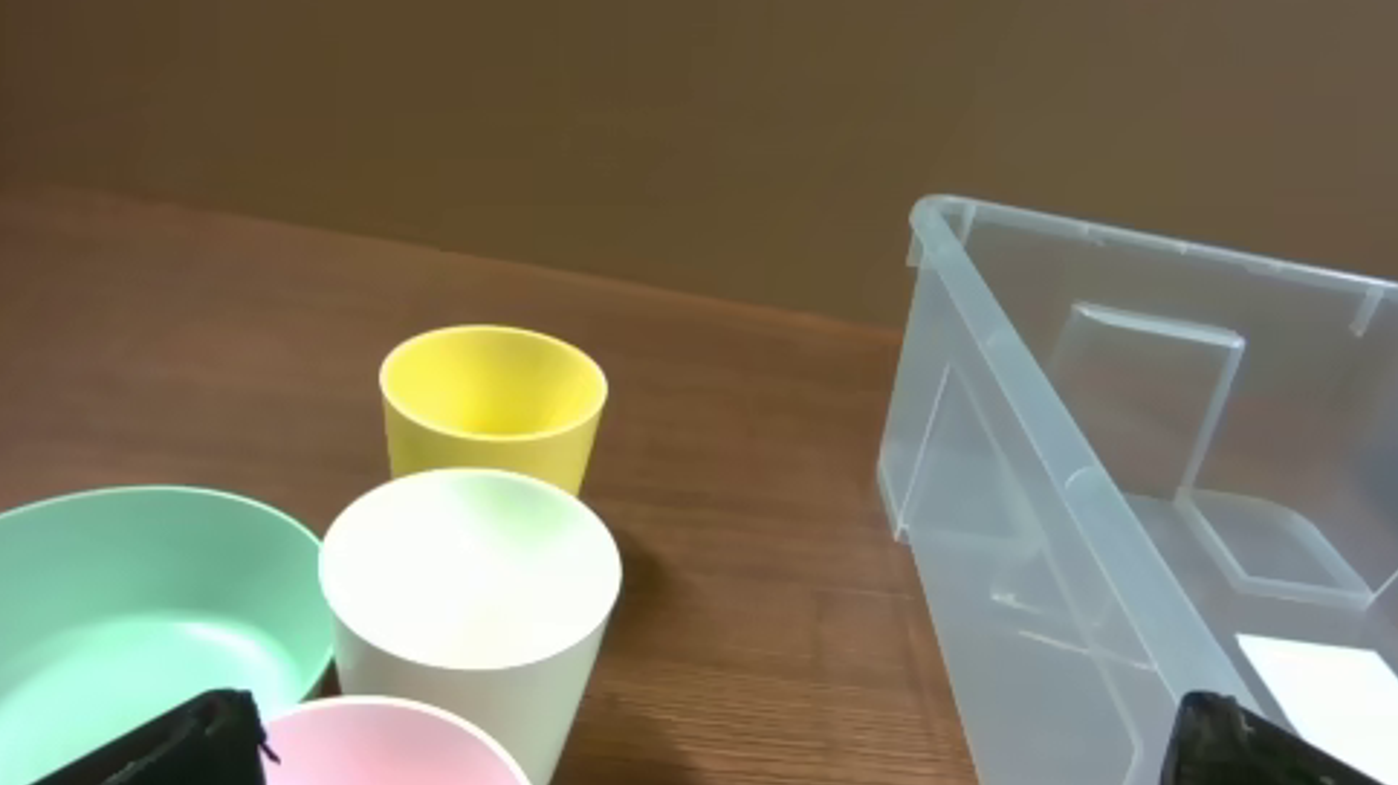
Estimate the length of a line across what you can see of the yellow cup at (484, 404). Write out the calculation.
Physical size ~ 7.3 cm
Endpoints: (384, 396), (597, 413)
Size in the image = sqrt((597 - 384)**2 + (413 - 396)**2) = 214 px
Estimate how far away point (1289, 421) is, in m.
0.48
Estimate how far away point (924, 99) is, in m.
0.57
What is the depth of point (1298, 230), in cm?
60.8
